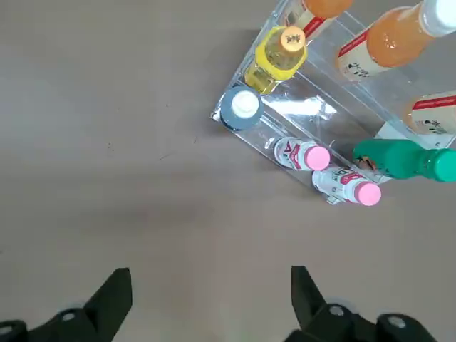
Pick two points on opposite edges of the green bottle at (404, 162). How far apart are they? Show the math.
Physical size ≈ 6.1 cm
Edge pixels: (403, 178), (406, 139)
Size in pixels = √((406 - 403)² + (178 - 139)²) = 39 px
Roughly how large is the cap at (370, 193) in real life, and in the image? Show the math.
Physical size ≈ 4.3 cm
Edge pixels: (354, 193), (380, 193)
Size in pixels = 380 - 354 = 26 px
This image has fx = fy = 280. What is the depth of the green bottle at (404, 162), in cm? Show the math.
Distance from the camera = focal length × physical size / size in pixels = 280 × 6.1 / 39 = 43.8 cm
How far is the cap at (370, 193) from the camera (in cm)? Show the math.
Distance from the camera = focal length × physical size / size in pixels = 280 × 4.3 / 26 = 46.3 cm
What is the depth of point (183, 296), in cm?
67.8
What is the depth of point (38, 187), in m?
0.63
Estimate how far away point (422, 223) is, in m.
0.68
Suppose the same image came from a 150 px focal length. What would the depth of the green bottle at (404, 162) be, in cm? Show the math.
Distance from the camera = focal length × physical size / size in pixels = 150 × 6.1 / 39 = 23.5 cm
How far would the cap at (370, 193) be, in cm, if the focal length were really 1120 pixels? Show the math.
Distance from the camera = focal length × physical size / size in pixels = 1120 × 4.3 / 26 = 185.2 cm
